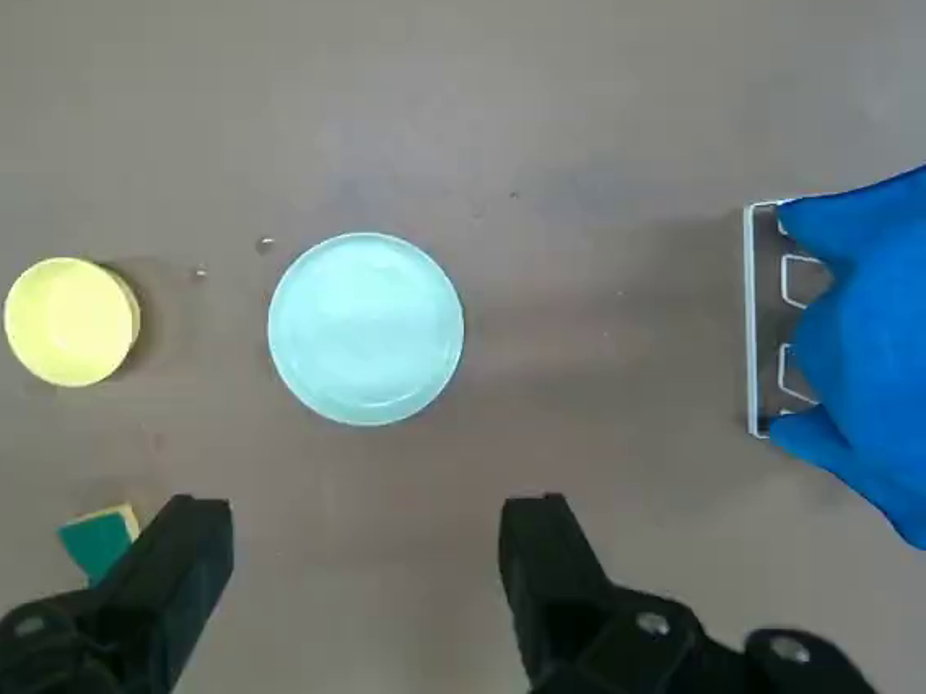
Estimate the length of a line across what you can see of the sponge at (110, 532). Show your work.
Real size: about 7.4 cm
Edges: (72, 559), (135, 516)
Size in the image = sqrt((135 - 72)^2 + (559 - 516)^2) = 76 px
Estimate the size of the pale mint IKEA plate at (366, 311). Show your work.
Real size: about 18.3 cm
Edges: (269, 329), (463, 329)
Size in the image = 463 - 269 = 194 px
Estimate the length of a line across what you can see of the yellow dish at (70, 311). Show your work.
Real size: about 11.6 cm
Edges: (40, 378), (96, 266)
Size in the image = sqrt((96 - 40)^2 + (378 - 266)^2) = 125 px
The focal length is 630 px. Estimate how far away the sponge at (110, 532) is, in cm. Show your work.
Depth = focal length * real size / size in the image = 630 * 7.4 / 76 = 61.3 cm
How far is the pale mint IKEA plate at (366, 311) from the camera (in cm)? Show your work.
Depth = focal length * real size / size in the image = 630 * 18.3 / 194 = 59.4 cm
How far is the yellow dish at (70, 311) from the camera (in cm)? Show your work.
Depth = focal length * real size / size in the image = 630 * 11.6 / 125 = 58.5 cm
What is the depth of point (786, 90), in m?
0.57
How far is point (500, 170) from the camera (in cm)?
58.8
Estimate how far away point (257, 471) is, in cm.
63.4
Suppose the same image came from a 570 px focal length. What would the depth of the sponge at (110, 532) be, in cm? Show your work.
Depth = focal length * real size / size in the image = 570 * 7.4 / 76 = 55.5 cm
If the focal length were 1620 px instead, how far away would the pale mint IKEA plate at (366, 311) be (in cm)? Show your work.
Depth = focal length * real size / size in the image = 1620 * 18.3 / 194 = 152.8 cm
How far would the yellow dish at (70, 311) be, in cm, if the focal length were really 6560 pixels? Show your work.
Depth = focal length * real size / size in the image = 6560 * 11.6 / 125 = 608.8 cm
